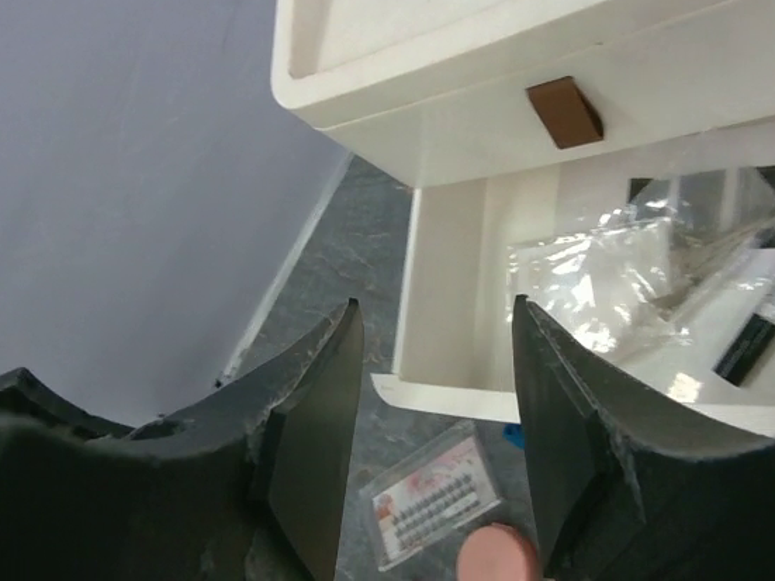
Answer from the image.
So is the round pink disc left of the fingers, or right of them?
right

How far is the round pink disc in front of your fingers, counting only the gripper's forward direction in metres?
0.017

